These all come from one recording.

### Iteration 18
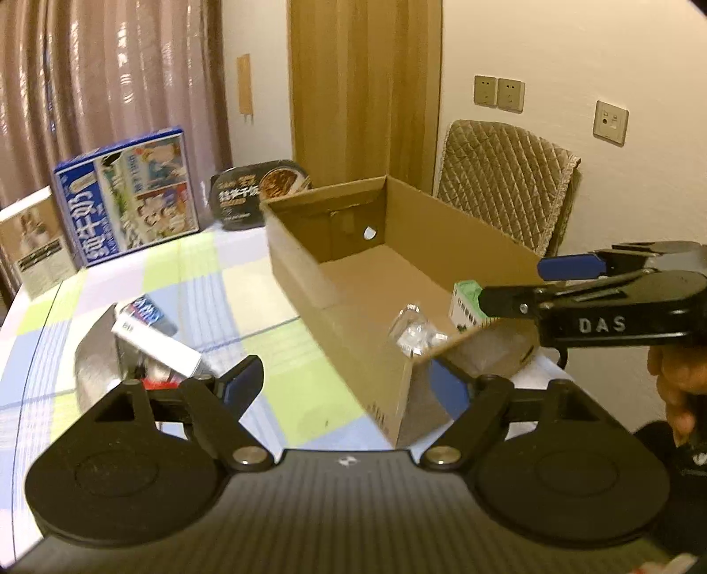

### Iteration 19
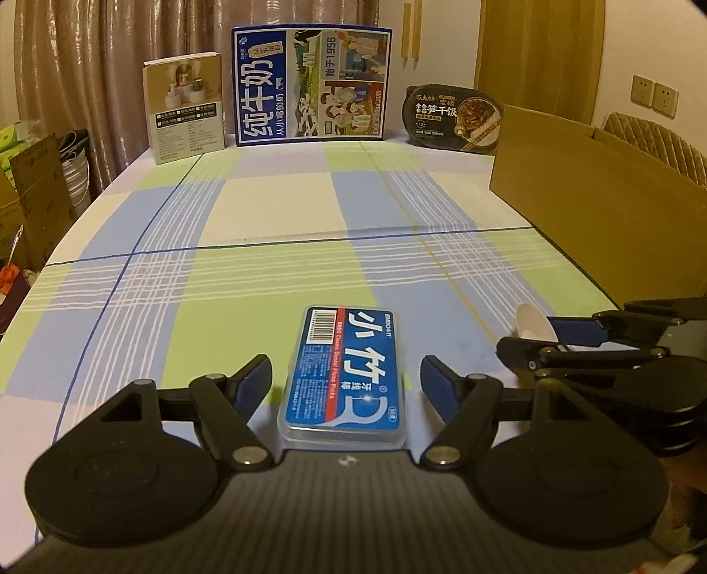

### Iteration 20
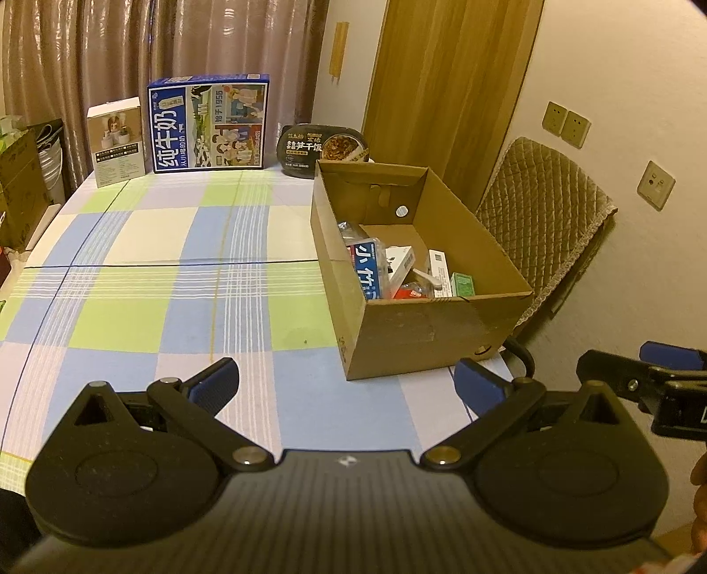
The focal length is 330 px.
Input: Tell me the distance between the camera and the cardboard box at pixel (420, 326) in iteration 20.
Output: about 32.6 centimeters
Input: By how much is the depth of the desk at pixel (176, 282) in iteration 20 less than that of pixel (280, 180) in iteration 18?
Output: 19.1 centimeters
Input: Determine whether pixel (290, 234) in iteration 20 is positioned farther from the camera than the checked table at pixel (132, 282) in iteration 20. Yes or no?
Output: yes
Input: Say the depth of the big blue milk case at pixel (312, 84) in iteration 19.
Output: about 50.0 centimeters
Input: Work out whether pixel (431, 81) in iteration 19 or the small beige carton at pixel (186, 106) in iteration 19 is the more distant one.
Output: pixel (431, 81) in iteration 19
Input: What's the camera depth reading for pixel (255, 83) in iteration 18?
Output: about 87.8 centimeters
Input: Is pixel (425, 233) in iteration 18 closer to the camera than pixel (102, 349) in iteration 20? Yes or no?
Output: no
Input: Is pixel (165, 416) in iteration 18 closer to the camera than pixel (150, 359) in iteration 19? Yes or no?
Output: yes
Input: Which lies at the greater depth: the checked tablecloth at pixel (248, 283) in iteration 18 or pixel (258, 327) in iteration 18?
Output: the checked tablecloth at pixel (248, 283) in iteration 18
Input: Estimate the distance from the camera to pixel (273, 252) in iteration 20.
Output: about 53.1 centimeters
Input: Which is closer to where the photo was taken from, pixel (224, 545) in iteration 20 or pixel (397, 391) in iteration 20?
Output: pixel (224, 545) in iteration 20
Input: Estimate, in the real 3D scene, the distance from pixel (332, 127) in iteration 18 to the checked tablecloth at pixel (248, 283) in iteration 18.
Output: about 50.7 centimeters
